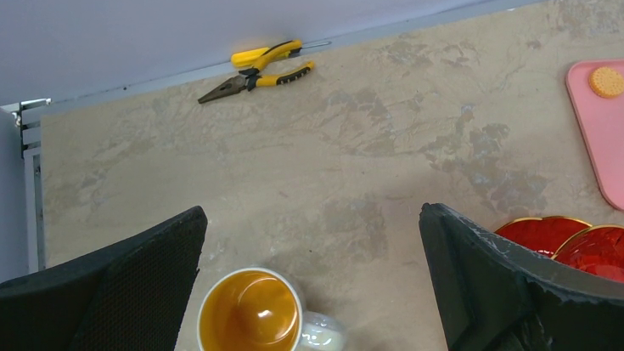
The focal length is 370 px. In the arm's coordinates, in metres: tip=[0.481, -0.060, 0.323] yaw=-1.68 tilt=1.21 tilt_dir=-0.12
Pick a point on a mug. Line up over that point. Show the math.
Mug: pixel (254, 317)
Going straight down, the gripper lands at: (320, 267)
Offset right in the picture ~ -0.073 m
Offset up in the picture ~ -0.054 m
Picture right, in the arm's axes = (cos(yaw), sin(yaw)) = (cos(-1.68), sin(-1.68)) = (-0.109, -0.994)
Picture up, in the arm's axes = (-sin(yaw), cos(yaw)) = (0.994, -0.109)
Move = offset right * picture right + offset up * picture up = -0.073 * (-0.109, -0.994) + (-0.054) * (0.994, -0.109) = (-0.046, 0.078) m
Goal = tip + move = (0.481, -0.060) + (-0.046, 0.078) = (0.435, 0.018) m
Distance to move = sqrt((-0.046)**2 + 0.078**2) = 0.091 m
Lined up already (within 0.02 m)? 0.091 >= 0.02, so no
